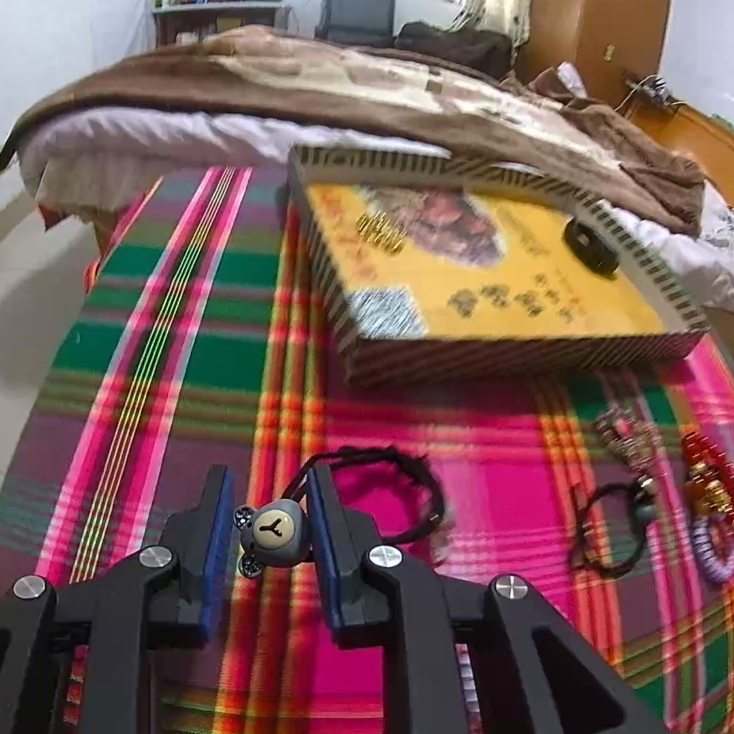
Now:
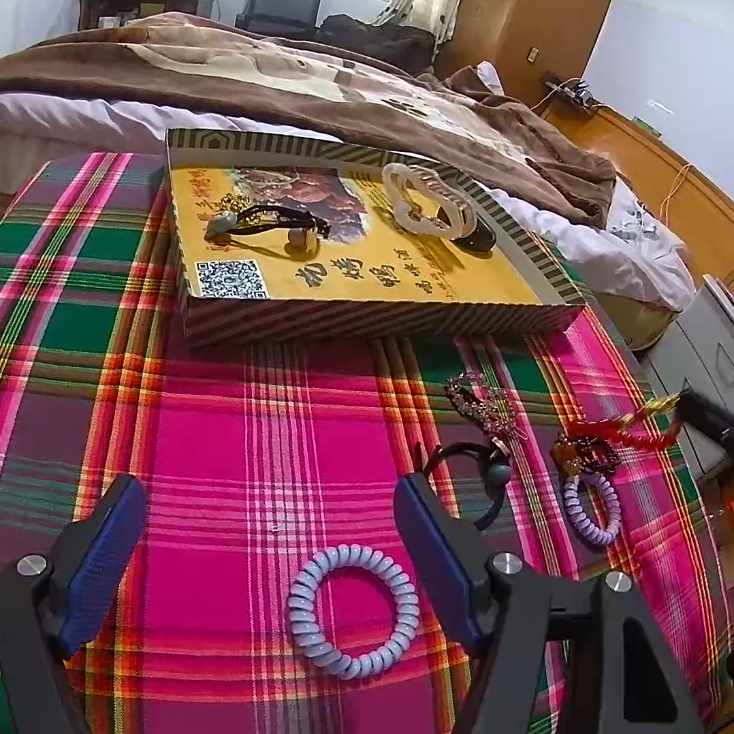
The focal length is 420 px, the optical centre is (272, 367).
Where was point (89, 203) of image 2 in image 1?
[215, 223]
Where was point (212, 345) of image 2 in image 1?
[374, 384]
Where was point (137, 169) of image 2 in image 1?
[259, 186]
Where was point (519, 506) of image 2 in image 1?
[659, 545]
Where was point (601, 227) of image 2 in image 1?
[697, 235]
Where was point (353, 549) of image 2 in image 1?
hidden
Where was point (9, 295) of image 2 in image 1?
[139, 325]
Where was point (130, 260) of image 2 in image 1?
[270, 287]
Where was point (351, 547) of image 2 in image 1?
hidden
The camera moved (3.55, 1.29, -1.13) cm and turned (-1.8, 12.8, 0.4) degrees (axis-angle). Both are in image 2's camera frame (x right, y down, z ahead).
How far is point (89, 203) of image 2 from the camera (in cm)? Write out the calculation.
Same point in image 1: (215, 223)
Lens distortion: too large to triangulate
Depth ≈ 28.1 cm
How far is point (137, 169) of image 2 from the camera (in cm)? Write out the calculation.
Same point in image 1: (259, 186)
Lens distortion: too large to triangulate
Depth ≈ 32.7 cm
